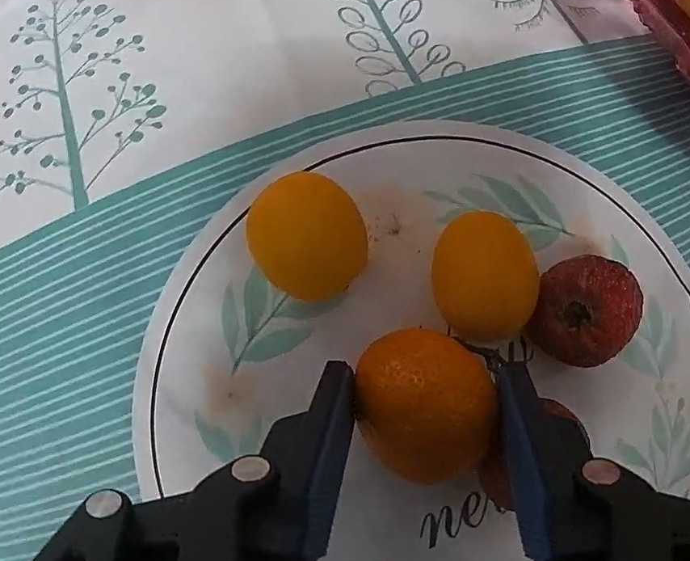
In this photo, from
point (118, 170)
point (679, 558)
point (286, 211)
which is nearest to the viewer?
point (679, 558)

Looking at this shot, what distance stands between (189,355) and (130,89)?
0.333ft

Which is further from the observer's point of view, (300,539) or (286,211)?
(286,211)

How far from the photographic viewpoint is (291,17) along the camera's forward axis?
6.85 inches

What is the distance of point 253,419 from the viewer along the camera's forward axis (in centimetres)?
14.1

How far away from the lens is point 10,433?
0.138 meters

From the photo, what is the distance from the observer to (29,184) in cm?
15.8

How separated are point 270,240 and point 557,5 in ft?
0.541

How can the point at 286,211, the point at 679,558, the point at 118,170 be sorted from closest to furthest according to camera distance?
the point at 679,558
the point at 286,211
the point at 118,170

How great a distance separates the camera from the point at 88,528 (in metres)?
0.067

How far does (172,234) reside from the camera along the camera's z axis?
154 mm

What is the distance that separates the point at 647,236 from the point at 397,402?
0.378ft

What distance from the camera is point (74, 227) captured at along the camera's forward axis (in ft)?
0.506

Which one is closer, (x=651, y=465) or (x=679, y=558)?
(x=679, y=558)

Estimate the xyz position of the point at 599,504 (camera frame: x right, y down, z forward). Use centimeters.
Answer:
(4.0, 3.7, 6.7)

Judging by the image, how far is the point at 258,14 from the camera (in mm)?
174

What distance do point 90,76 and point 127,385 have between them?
0.119 meters

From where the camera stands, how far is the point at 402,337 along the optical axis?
11.9 centimetres

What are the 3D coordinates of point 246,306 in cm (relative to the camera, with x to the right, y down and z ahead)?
(-3.0, 0.8, 14.9)

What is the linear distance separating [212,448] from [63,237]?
8.7 cm

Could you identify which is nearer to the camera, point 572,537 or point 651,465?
point 572,537

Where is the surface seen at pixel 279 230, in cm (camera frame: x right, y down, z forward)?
(-1.7, -1.2, 12.6)

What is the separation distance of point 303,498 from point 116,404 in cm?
9.0
